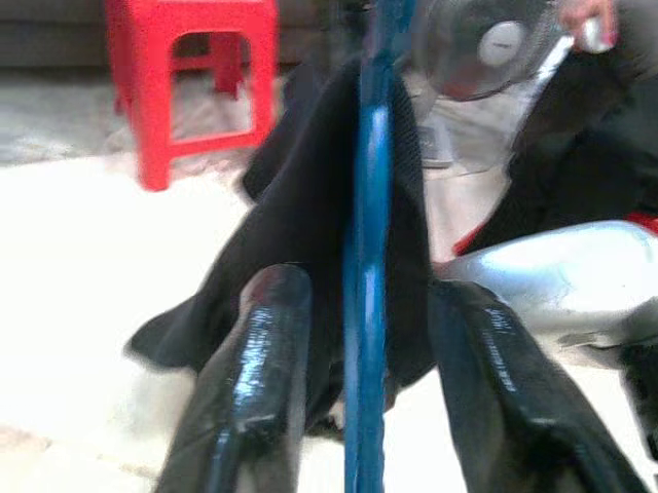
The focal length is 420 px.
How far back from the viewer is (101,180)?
0.943 meters

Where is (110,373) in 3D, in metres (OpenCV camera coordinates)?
(-0.392, 0.222, 0.729)

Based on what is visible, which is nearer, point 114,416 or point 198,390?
point 198,390

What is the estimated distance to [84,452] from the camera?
0.657 m

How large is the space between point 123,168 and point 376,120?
101.7 centimetres

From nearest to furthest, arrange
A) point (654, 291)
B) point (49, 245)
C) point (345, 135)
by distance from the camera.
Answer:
point (345, 135), point (654, 291), point (49, 245)

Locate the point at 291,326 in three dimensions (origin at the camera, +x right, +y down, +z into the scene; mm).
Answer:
(-7, 14, 73)

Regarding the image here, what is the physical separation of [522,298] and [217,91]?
1.159 m

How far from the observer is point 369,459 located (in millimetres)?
102

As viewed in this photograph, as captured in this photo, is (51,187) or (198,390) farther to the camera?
(51,187)

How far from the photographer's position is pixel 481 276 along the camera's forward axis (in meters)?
0.305

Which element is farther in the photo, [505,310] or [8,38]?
[8,38]

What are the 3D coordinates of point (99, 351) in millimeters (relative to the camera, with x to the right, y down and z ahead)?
(-422, 188, 747)

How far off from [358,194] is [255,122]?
3.098ft

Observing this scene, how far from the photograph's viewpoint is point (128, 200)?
0.931 meters

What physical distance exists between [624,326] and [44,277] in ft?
3.026

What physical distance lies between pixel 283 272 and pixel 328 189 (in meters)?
0.042

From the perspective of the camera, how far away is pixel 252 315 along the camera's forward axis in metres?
0.074

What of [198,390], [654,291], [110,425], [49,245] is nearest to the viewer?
[198,390]

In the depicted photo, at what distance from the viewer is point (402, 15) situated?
0.293ft

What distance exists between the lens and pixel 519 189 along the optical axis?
3.054 feet

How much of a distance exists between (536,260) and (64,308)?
2.691ft

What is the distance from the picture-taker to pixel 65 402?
2.262 ft
